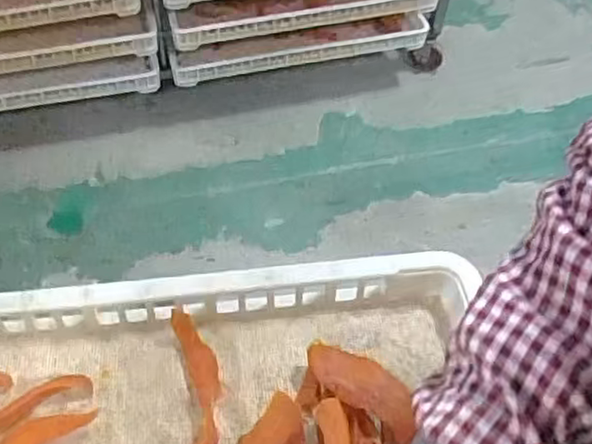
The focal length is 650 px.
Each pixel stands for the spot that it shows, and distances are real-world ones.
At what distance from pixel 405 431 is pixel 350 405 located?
0.039 metres

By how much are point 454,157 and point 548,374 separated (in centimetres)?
121.0

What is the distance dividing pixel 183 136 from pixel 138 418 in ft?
3.656

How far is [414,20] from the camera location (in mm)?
1361

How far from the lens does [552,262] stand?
351mm

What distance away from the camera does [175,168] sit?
149.4 cm

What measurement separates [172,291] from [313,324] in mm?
111

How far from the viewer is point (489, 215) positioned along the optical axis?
145.7 centimetres

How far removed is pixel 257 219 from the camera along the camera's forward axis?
1480mm

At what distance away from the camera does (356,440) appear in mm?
462

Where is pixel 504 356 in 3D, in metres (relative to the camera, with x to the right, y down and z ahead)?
(0.098, 0.062, 0.337)

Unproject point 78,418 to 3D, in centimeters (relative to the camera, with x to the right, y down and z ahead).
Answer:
(-15.4, 13.5, 46.2)

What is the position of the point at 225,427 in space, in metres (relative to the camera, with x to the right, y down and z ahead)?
(-0.052, 0.141, 0.473)

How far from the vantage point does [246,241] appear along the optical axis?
4.840 feet

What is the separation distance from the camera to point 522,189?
1446mm

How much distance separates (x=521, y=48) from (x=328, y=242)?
0.634m

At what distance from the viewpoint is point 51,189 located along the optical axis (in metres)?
1.420

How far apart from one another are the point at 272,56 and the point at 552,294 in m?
1.133
